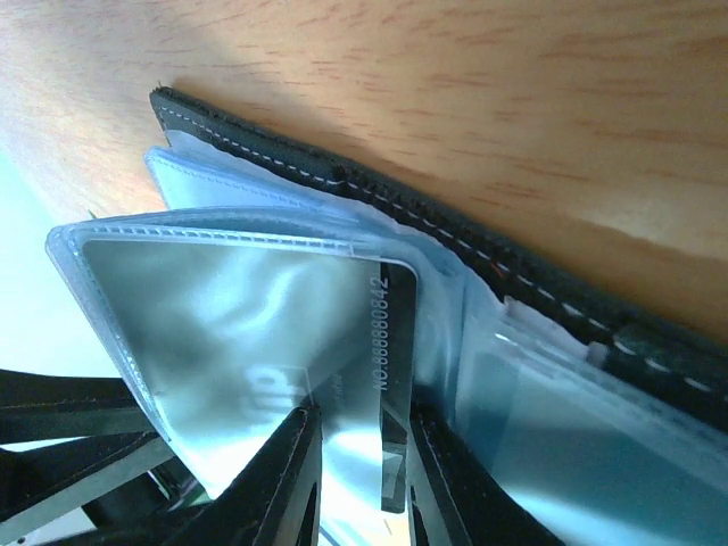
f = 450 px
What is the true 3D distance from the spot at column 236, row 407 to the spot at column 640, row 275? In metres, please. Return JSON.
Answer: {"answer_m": 0.083}
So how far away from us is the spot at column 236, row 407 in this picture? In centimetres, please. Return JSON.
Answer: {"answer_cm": 9.9}
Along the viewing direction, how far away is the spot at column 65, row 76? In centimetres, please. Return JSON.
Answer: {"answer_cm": 14.7}
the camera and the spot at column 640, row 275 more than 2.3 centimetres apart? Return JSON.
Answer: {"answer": true}
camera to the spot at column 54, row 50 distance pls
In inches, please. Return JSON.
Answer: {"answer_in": 5.5}
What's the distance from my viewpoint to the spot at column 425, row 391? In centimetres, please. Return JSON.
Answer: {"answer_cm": 7.6}
